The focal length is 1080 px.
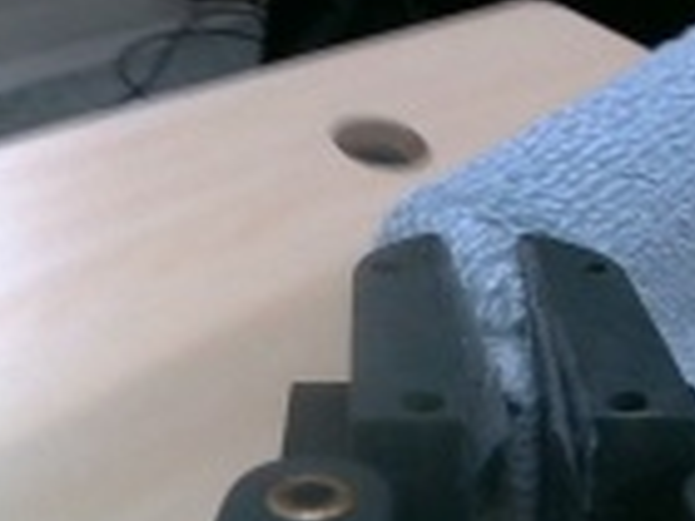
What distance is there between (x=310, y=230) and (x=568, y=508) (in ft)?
1.279

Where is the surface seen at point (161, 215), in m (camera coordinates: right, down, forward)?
(-0.078, -0.019, 0.458)

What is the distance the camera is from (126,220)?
45.2 centimetres

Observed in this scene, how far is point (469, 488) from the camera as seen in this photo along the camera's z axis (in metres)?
0.079

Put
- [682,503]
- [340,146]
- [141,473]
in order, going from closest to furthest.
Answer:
1. [682,503]
2. [141,473]
3. [340,146]

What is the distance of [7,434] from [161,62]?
1.677 metres

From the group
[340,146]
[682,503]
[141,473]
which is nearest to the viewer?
[682,503]

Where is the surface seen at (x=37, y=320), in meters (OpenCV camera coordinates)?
(-0.112, 0.021, 0.393)

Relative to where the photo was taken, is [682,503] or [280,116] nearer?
[682,503]

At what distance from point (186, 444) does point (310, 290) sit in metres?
0.098

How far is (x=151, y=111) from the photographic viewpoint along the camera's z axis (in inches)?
20.68

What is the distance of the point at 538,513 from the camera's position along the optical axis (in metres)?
0.091

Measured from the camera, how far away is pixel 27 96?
70.45 inches

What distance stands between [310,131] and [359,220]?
75mm

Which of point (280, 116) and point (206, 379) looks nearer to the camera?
point (206, 379)

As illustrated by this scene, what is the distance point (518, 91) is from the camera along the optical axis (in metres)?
0.617

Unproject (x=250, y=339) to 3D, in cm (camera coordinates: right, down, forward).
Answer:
(-3.6, 3.0, 40.5)

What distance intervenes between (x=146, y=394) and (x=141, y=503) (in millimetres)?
48

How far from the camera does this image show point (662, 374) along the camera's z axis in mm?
81

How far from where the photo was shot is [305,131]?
535mm

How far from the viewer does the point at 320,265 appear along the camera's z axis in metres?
0.450

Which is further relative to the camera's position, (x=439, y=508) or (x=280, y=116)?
(x=280, y=116)
